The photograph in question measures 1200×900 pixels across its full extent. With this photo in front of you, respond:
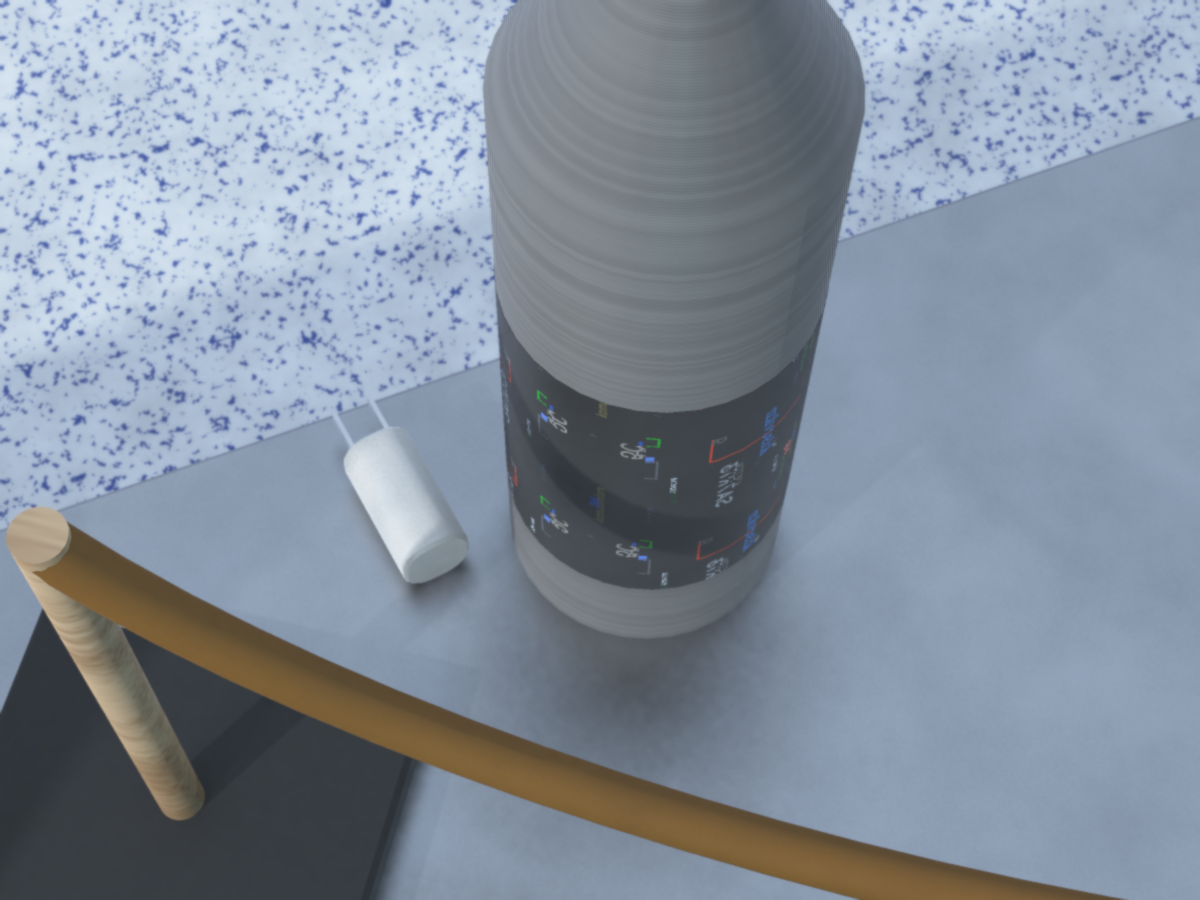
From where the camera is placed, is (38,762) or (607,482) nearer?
(607,482)

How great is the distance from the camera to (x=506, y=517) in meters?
0.694

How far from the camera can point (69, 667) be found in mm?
653

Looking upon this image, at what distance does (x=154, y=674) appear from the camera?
0.652 meters

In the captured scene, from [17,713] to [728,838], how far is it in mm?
243

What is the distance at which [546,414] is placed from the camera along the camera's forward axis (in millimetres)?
564

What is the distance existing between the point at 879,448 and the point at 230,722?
23.0 centimetres

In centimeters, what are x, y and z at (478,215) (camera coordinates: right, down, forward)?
(-8.6, -16.6, 149.9)

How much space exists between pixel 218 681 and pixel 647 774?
135mm

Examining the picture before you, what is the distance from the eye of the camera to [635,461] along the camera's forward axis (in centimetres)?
56.2

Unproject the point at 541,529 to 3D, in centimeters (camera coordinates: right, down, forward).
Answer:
(-1.8, 2.4, 63.5)

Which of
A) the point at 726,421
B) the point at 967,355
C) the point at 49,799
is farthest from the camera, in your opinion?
the point at 967,355

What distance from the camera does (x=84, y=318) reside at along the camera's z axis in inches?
57.40

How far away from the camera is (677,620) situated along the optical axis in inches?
26.17

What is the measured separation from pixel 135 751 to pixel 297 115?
3.339ft

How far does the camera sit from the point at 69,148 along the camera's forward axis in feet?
4.989

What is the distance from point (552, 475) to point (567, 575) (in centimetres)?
6.4

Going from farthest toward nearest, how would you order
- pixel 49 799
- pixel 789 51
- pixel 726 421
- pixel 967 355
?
pixel 967 355 → pixel 49 799 → pixel 726 421 → pixel 789 51

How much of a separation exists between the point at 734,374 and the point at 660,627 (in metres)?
0.161

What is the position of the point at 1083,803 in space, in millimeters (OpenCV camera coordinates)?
(149, 109, 652)

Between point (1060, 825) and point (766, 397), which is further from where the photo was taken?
point (1060, 825)

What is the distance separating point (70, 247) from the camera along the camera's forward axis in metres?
1.483

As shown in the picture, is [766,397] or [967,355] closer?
[766,397]
